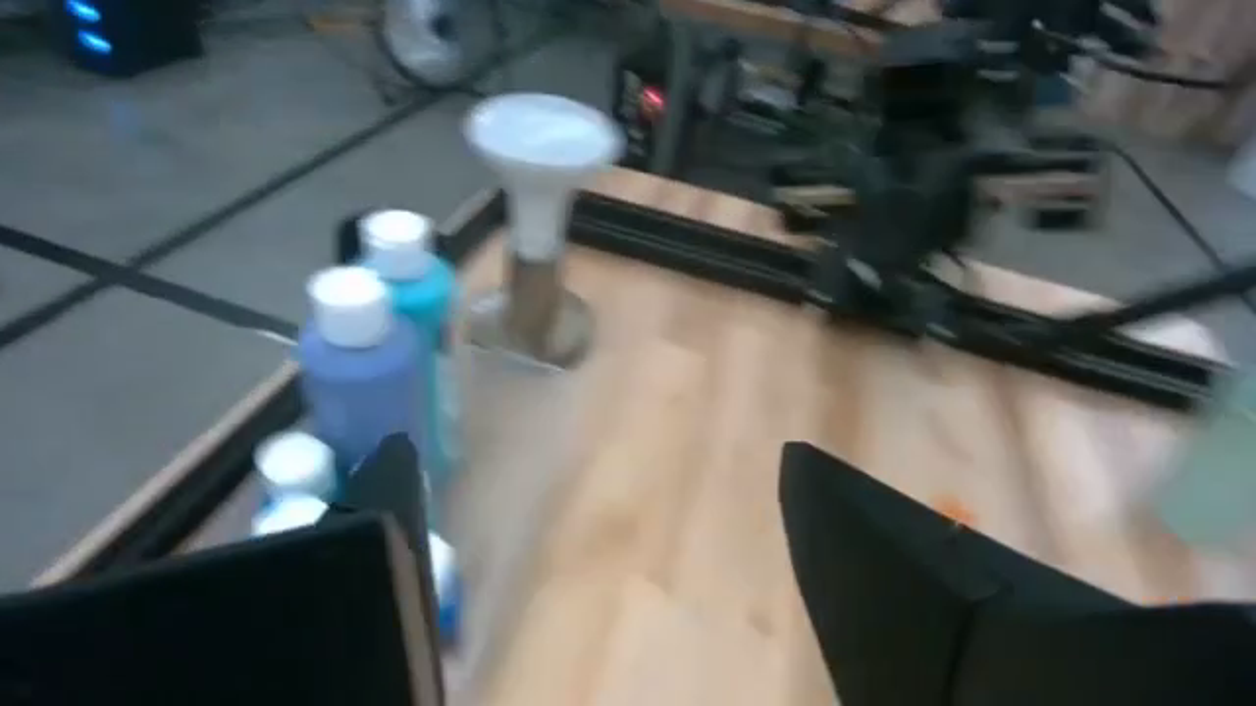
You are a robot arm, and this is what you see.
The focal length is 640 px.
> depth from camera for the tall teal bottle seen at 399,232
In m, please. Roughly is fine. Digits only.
0.28
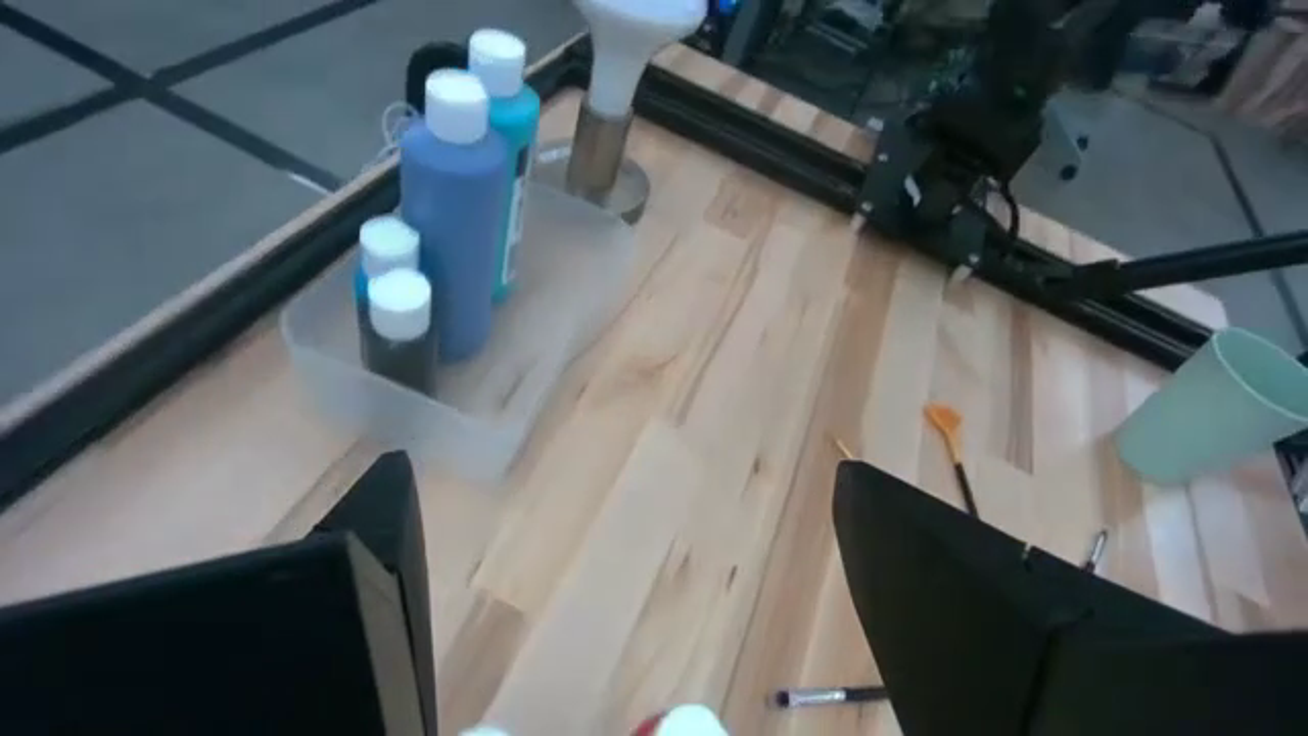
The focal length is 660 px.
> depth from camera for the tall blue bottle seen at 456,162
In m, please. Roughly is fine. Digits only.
0.30
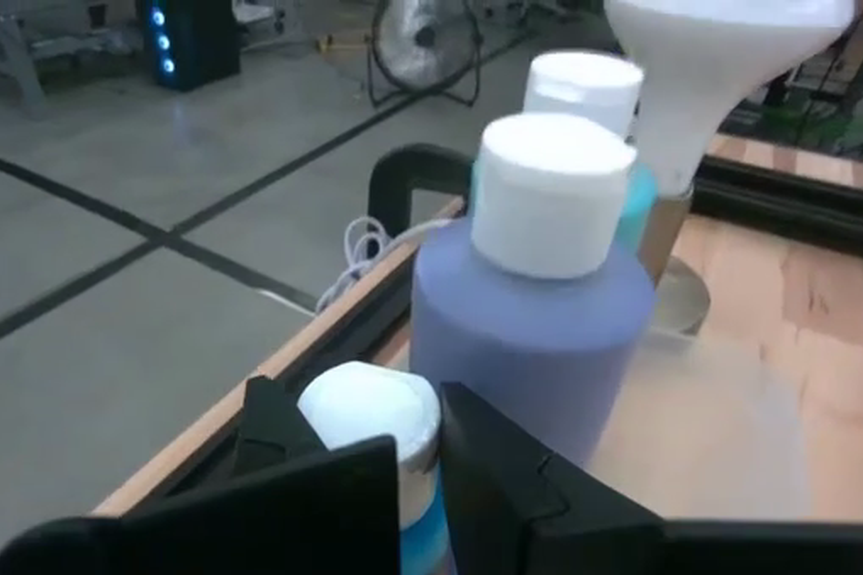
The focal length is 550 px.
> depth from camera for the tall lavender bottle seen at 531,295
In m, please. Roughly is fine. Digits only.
0.10
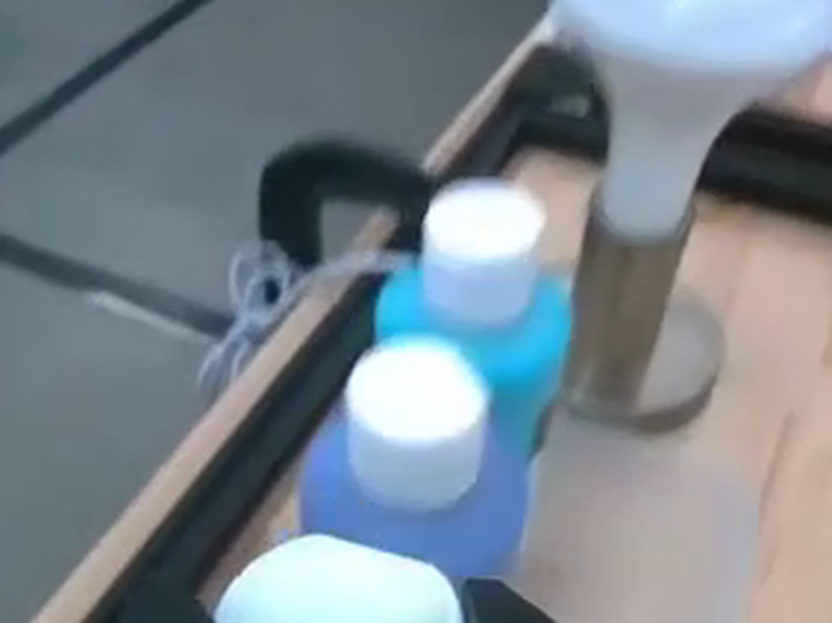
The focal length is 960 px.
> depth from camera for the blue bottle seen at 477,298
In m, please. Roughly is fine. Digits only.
0.22
